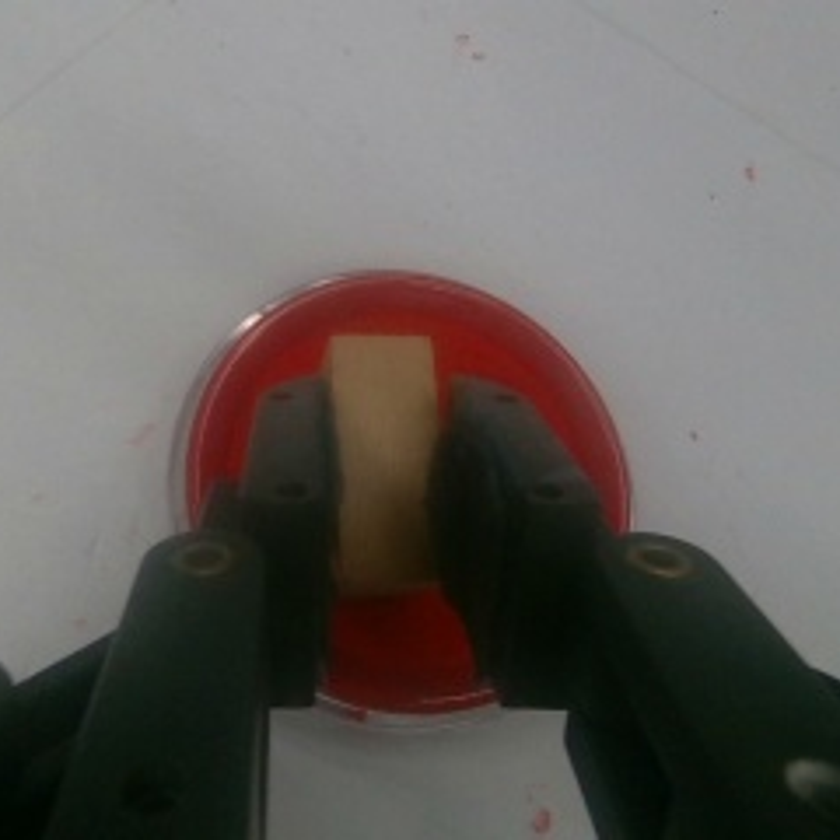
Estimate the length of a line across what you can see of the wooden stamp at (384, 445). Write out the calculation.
True span: about 3.5 cm
Edges: (381, 336), (390, 594)
Span in the image = sqrt((390 - 381)^2 + (594 - 336)^2) = 258 px
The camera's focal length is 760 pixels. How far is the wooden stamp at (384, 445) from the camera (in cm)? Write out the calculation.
Depth = focal length * true span / span in the image = 760 * 3.5 / 258 = 10.3 cm
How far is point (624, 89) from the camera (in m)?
0.18
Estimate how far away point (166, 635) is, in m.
0.06
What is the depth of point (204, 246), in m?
0.15
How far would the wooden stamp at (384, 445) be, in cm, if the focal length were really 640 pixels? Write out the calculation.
Depth = focal length * true span / span in the image = 640 * 3.5 / 258 = 8.7 cm
